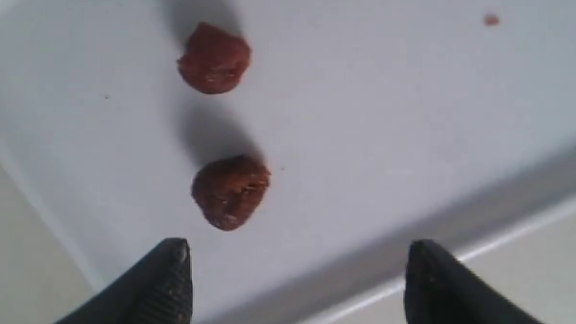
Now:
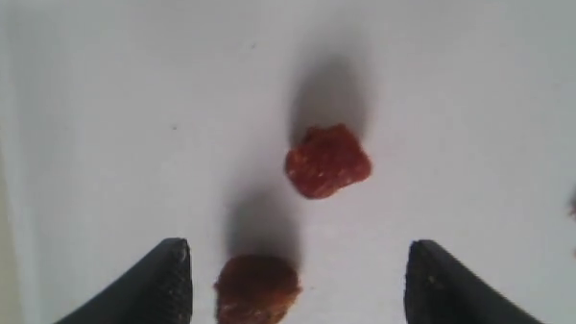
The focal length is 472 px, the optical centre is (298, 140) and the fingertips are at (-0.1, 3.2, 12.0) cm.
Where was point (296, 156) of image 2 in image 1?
[184, 65]
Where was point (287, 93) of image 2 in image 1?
[164, 25]
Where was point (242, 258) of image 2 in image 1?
[206, 168]
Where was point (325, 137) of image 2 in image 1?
[200, 39]
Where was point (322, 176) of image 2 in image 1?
[212, 71]
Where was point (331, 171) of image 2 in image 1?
[219, 64]
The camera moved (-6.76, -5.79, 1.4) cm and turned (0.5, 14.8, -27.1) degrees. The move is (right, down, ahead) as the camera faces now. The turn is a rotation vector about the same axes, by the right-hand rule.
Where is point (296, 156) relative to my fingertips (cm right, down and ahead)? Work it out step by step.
Same point in image 1: (184, 65)
Lens distortion: small
Corrected for the turn = (184, 65) rotated by (-0.5, -14.8, 27.1) degrees = (101, -15)
Shift in x = 101 - 296 = -195 px
Pixels from centre = 101 - 298 = -197 px
Depth = (focal length * move right - pixels from centre * move ahead) / shift = (472 * (-6.76) - (-197) * 1.4) / (-195) = (-3190.72 - (-275.8)) / (-195) = -2914.92 / (-195) = 14.9 cm
Right of the camera = (x - centre x) * depth / focal length = (296 - 298) * 14.9 / 472 = -0.1 cm
Down from the camera = (y - centre y) * depth / focal length = (156 - 140) * 14.9 / 472 = 0.5 cm
Offset = (right, down, depth) - fingertips = (-0.1, 0.5, 14.9) - (-0.1, 3.2, 12.0) = (0.0, -2.7, 2.9) cm
Between the fingers? no
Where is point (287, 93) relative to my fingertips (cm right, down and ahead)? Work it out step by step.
Same point in image 1: (164, 25)
Lens distortion: small
Corrected for the turn = (164, 25) rotated by (-0.5, -14.8, 27.1) degrees = (101, -65)
Shift in x = 101 - 287 = -186 px
Pixels from centre = 101 - 298 = -197 px
Depth = (focal length * move right - pixels from centre * move ahead) / shift = (472 * (-6.76) - (-197) * 1.4) / (-186) = (-3190.72 - (-275.8)) / (-186) = -2914.92 / (-186) = 15.7 cm
Right of the camera = (x - centre x) * depth / focal length = (287 - 298) * 15.7 / 472 = -0.4 cm
Down from the camera = (y - centre y) * depth / focal length = (93 - 140) * 15.7 / 472 = -1.6 cm
Offset = (right, down, depth) - fingertips = (-0.4, -1.6, 15.7) - (-0.1, 3.2, 12.0) = (-0.3, -4.8, 3.7) cm
Between the fingers? no
